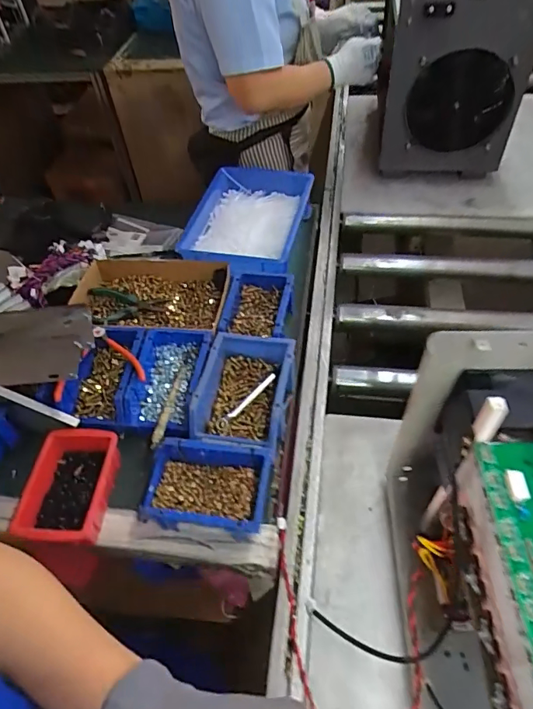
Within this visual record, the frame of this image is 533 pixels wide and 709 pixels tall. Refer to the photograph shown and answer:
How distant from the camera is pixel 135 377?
688 millimetres

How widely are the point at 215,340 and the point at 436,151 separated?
2.234 ft

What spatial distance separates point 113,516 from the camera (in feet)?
2.047

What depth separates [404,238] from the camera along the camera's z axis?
118.0 cm

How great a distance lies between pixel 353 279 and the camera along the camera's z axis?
1.015 metres

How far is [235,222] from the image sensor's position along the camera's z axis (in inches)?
38.46

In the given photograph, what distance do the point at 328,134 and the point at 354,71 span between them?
235 mm

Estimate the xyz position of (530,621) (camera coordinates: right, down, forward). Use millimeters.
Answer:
(182, 184, 323)

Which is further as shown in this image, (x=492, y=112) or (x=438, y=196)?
(x=438, y=196)

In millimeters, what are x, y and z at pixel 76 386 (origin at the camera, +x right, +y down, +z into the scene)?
(-290, 49, 720)

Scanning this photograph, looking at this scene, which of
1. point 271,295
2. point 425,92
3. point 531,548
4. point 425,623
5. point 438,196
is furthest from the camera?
point 438,196

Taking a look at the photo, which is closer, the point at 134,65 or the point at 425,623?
the point at 425,623

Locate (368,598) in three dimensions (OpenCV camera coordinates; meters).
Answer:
(0.122, 0.290, 0.558)

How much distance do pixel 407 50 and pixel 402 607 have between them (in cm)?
90.5

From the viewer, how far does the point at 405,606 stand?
53.5 centimetres

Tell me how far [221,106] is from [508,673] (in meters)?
1.112

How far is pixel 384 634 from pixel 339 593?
69 mm

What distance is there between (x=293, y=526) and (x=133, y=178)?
1948 millimetres

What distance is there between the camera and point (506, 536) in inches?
14.20

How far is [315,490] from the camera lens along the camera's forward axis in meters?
0.665

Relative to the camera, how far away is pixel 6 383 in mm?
673

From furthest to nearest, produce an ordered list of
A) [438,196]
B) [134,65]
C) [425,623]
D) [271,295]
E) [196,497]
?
[134,65] → [438,196] → [271,295] → [196,497] → [425,623]

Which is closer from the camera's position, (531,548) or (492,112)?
(531,548)
